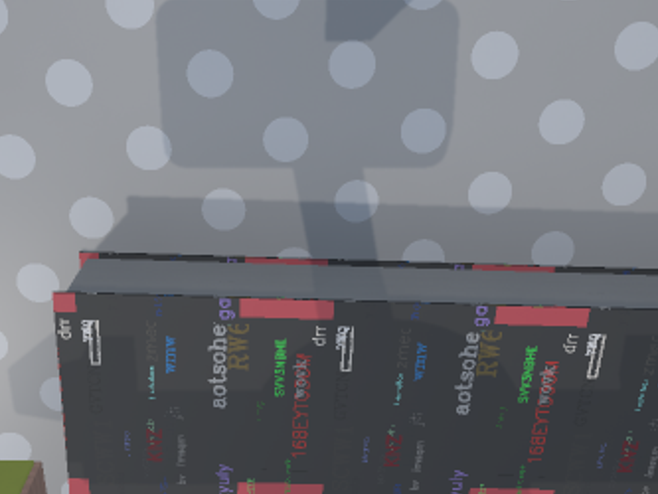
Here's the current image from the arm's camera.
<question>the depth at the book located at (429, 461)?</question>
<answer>20.3 cm</answer>
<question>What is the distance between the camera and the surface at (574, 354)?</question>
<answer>19.4 cm</answer>
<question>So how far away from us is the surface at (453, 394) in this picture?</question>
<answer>19.6 cm</answer>
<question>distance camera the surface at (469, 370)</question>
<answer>19.4 cm</answer>
